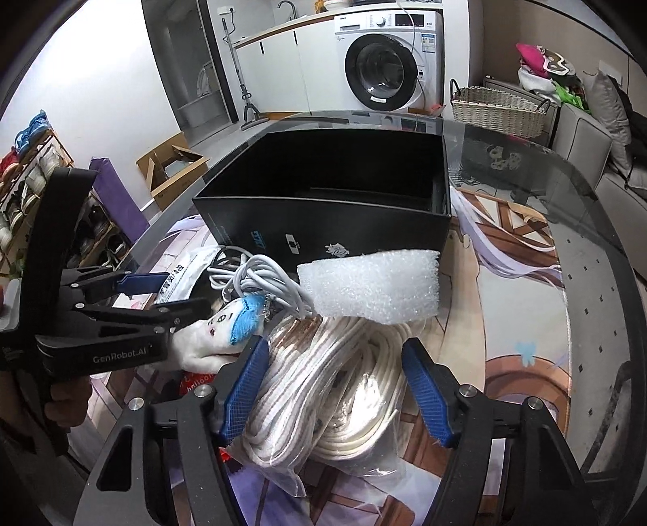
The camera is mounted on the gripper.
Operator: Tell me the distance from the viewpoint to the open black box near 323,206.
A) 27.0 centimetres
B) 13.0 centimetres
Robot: B) 13.0 centimetres
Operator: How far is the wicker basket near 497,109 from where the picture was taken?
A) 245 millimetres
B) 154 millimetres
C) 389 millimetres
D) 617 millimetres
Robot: D) 617 millimetres
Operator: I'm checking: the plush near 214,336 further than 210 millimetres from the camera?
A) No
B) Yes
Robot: A) No
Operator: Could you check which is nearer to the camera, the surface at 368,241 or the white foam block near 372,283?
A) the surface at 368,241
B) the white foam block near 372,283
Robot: B) the white foam block near 372,283
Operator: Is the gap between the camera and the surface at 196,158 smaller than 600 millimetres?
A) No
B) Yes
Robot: A) No
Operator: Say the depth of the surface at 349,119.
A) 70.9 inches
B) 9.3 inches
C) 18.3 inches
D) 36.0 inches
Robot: C) 18.3 inches
